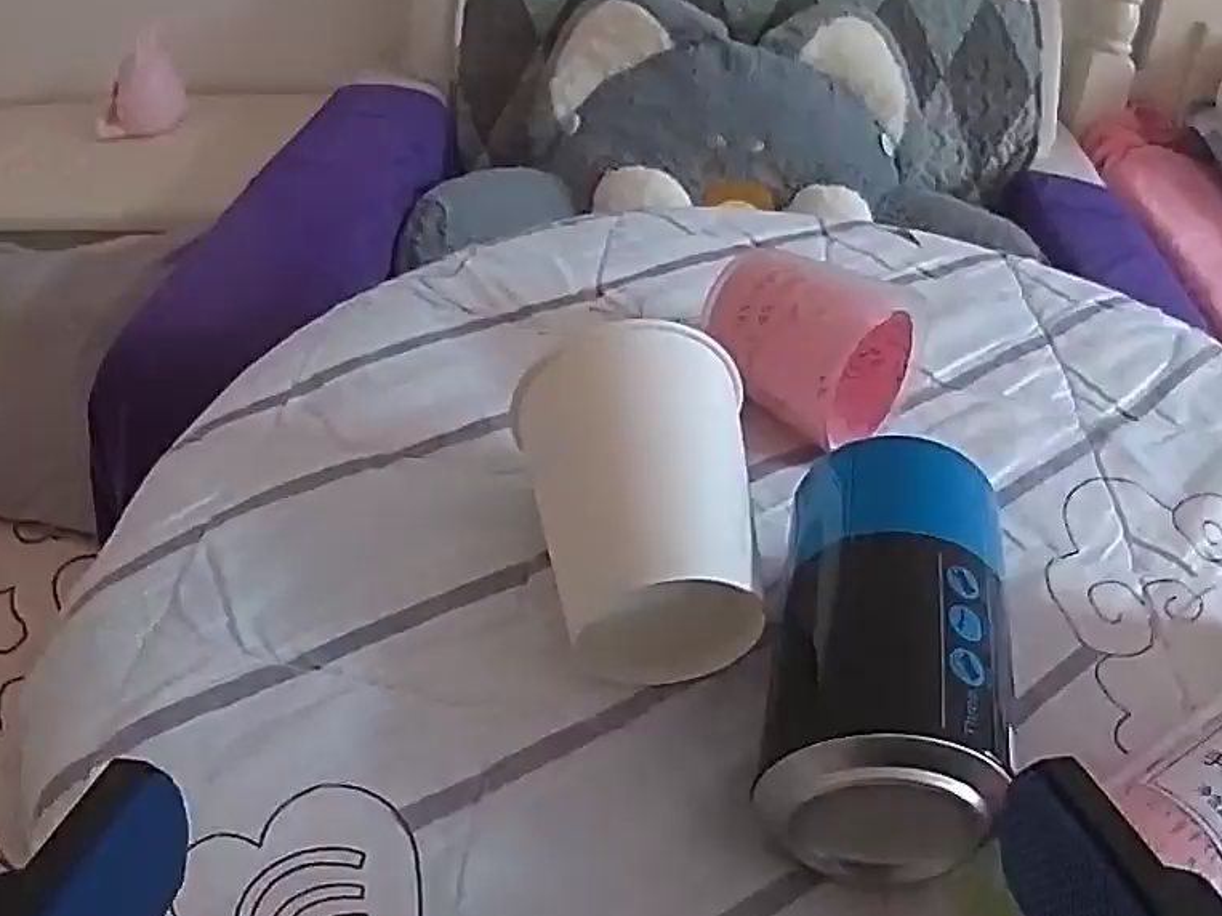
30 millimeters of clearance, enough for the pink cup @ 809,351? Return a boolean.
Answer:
False
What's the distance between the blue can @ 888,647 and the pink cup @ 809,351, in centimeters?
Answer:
Approx. 14.0 centimeters.
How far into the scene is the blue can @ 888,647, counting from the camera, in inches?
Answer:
Approx. 8.5 inches.
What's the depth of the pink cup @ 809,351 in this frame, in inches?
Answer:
Approx. 13.0 inches.
